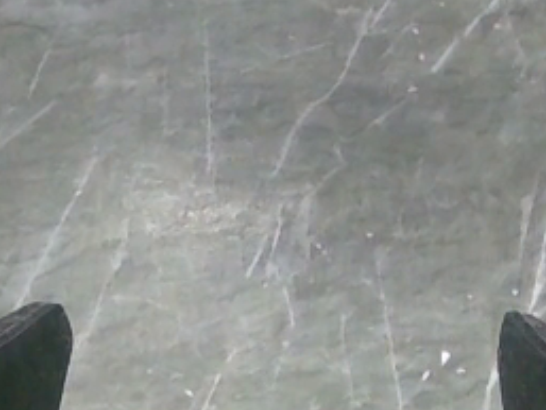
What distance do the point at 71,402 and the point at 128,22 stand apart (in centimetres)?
20.5

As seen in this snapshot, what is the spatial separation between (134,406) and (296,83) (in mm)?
187

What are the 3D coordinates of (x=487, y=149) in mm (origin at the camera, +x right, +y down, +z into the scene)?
(113, -29, 435)

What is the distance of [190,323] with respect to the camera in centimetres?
41.3

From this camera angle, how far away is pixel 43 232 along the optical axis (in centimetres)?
43.0

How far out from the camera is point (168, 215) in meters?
0.430

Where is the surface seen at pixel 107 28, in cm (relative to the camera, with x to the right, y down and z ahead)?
(-9.0, -9.6, 46.3)

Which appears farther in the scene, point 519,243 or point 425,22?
point 425,22

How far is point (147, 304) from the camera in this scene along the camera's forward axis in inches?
16.42

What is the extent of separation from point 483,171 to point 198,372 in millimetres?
179

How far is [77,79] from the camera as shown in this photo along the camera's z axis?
0.454 m

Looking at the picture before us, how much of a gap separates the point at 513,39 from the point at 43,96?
0.256 m

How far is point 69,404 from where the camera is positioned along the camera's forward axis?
0.404 metres

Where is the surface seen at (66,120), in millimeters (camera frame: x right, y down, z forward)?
(-109, -45, 448)

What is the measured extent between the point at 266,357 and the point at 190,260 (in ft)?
0.206

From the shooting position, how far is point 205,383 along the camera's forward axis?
0.405 m

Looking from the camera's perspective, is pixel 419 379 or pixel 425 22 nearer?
pixel 419 379

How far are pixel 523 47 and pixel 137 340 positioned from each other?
0.847 feet

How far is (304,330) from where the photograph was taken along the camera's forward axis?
1.347 ft

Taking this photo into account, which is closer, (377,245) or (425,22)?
(377,245)

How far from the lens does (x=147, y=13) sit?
1.524 feet
